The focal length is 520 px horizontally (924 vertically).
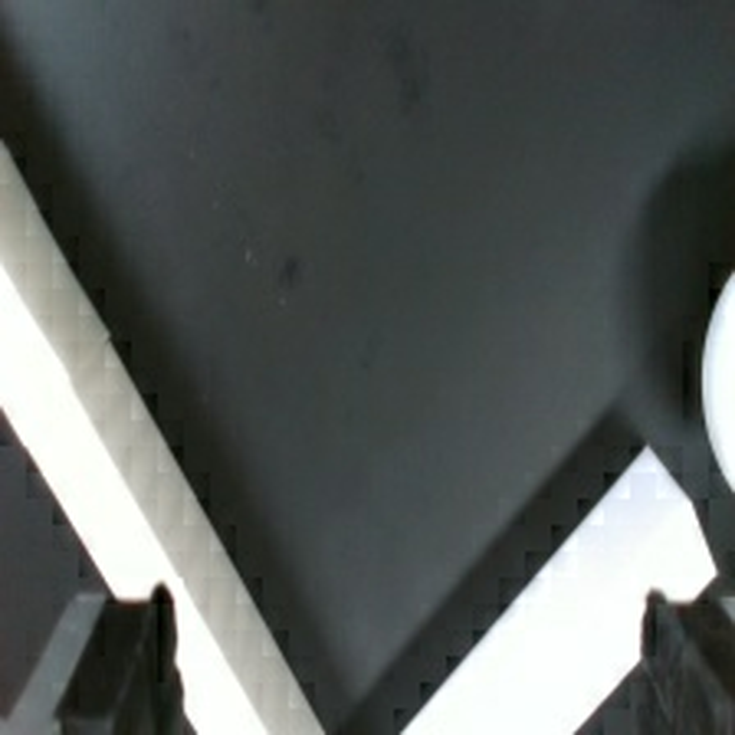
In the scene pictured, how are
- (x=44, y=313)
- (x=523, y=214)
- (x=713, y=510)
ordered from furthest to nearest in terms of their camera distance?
(x=713, y=510), (x=523, y=214), (x=44, y=313)

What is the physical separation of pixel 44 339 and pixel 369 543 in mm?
124

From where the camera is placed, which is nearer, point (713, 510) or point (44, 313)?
point (44, 313)

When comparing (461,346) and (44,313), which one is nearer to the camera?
(44,313)

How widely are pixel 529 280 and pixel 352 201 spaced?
0.231ft

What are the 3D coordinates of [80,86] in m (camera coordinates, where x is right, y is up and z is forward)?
(-0.103, 0.054, 0.183)

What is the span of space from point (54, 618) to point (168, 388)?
7.8 centimetres

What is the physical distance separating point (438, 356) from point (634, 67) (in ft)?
0.302

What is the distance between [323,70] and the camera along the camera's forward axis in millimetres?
185

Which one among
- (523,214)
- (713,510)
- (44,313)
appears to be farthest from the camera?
(713,510)

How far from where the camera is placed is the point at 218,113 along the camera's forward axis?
0.186m

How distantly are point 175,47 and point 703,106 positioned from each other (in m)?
0.191

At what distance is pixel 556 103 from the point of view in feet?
0.621

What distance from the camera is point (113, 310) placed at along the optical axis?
19.7cm

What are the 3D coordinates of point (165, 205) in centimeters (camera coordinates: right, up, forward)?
(-7.6, 3.2, 19.1)

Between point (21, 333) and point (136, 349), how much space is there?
0.039 m

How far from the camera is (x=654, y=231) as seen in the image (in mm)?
198

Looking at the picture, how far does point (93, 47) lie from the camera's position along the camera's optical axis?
0.594 ft

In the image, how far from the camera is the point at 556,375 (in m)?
0.207

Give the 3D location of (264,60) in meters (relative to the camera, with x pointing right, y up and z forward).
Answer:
(-0.038, 0.060, 0.184)

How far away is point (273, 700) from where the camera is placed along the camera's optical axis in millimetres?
206

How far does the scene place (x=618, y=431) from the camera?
0.212 meters

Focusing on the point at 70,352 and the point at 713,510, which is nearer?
the point at 70,352
